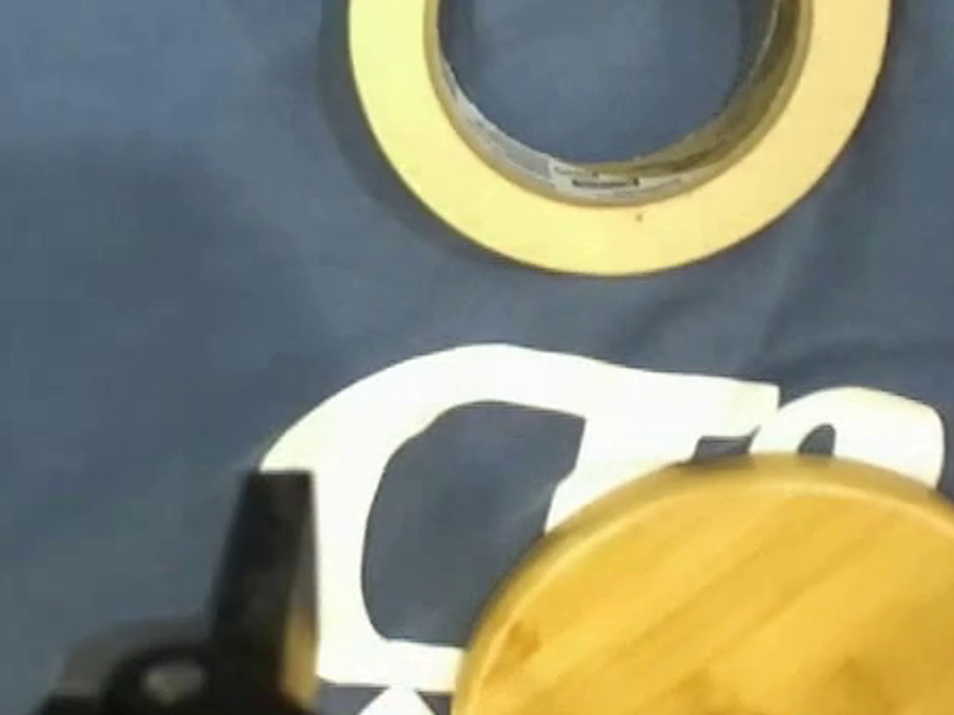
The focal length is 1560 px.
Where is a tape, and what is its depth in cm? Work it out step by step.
Position in the image: (663, 207)
Edge pixels: (350, 6), (889, 6)
Size in the image = 889 - 350 = 539 px
Actual size ≈ 12.1 cm
Distance = focal length * actual size / size in the image = 1560 * 12.1 / 539 = 35.0 cm
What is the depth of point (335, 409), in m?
0.409
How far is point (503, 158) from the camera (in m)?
0.371
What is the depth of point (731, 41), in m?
0.368
